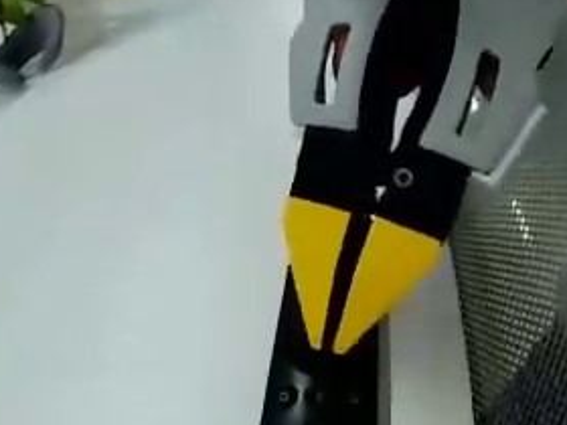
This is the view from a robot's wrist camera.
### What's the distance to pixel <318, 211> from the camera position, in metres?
0.130 m

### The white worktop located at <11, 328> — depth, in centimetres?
17.2 cm

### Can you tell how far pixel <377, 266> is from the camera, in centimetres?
12.4 cm

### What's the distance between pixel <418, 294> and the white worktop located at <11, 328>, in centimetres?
19.2 cm

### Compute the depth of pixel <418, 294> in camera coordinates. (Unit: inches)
7.0 in

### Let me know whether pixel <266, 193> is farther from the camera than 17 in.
nope

